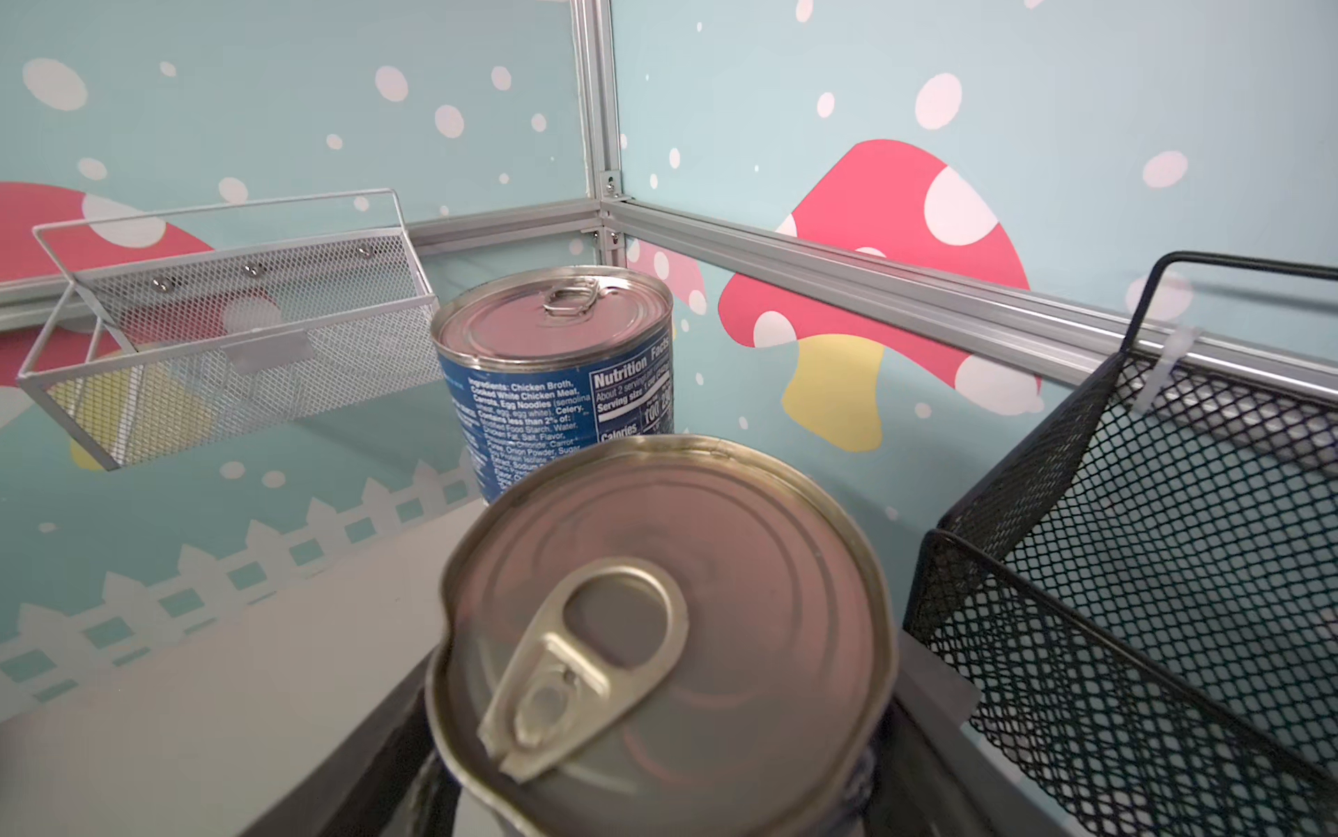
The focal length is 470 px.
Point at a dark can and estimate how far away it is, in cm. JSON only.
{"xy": [662, 672], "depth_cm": 6.3}
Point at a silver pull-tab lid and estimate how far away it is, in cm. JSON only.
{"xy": [564, 692], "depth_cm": 6.2}
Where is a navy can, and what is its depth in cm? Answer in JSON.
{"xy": [555, 344], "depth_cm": 14.5}
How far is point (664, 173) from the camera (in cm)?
52.3
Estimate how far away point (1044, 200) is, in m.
0.257
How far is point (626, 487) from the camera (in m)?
0.088
